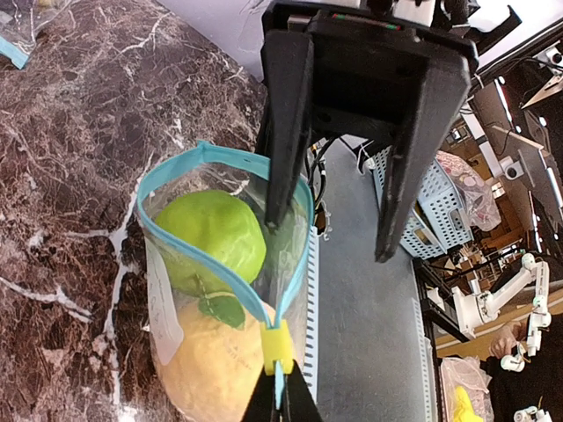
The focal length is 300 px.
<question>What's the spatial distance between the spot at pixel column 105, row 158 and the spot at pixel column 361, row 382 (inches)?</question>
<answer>15.4 inches</answer>
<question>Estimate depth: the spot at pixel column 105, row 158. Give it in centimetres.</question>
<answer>23.4 centimetres</answer>
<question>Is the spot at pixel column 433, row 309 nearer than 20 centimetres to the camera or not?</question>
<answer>no</answer>
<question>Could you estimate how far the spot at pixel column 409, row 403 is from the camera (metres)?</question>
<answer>0.403 metres</answer>
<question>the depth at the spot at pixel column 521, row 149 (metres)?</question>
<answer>0.498 metres</answer>
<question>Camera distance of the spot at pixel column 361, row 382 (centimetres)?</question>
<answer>34.0 centimetres</answer>
